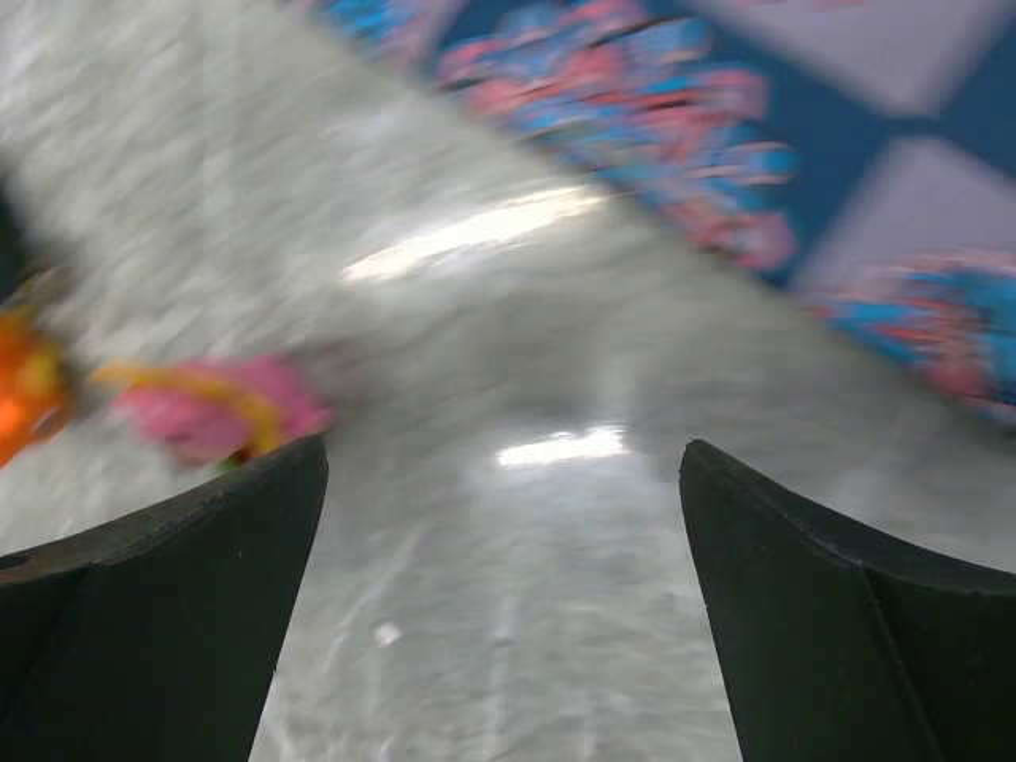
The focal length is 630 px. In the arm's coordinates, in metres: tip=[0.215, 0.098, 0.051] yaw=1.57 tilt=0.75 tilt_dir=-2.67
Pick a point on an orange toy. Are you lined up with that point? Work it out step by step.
Orange toy: pixel (37, 404)
Spot straight below the gripper: (562, 408)
Error right in the picture ≈ -0.218 m
Error up in the picture ≈ -0.015 m
Picture right, in the arm's axes = (cos(yaw), sin(yaw)) = (cos(1.57), sin(1.57)) = (0.001, 1.000)
Picture up, in the arm's axes = (-sin(yaw), cos(yaw)) = (-1.000, 0.001)
Move = error right · picture right + error up · picture up = -0.218 · (0.001, 1.000) + (-0.015) · (-1.000, 0.001) = (0.015, -0.218) m
Goal = tip + move = (0.215, 0.098) + (0.015, -0.218) = (0.230, -0.120) m
Distance to move = √(0.015² + (-0.218)²) = 0.219 m
Lined up (within 0.02 m)? 0.219 ≥ 0.02, so no
